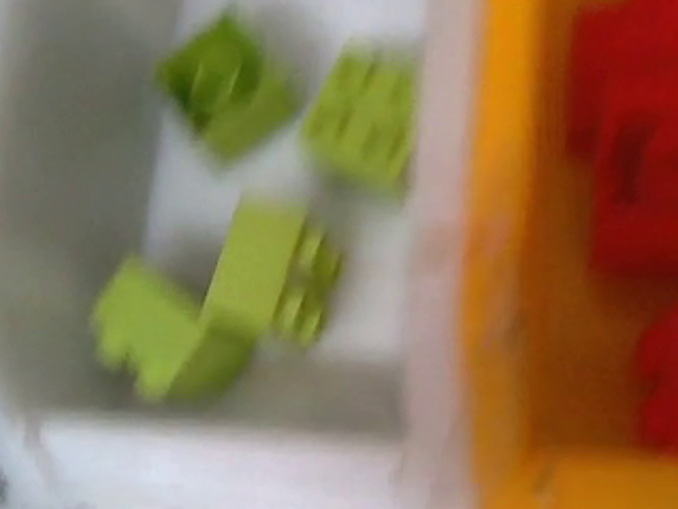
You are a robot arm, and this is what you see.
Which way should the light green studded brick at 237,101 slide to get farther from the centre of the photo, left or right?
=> left
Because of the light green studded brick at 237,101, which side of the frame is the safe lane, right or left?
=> right
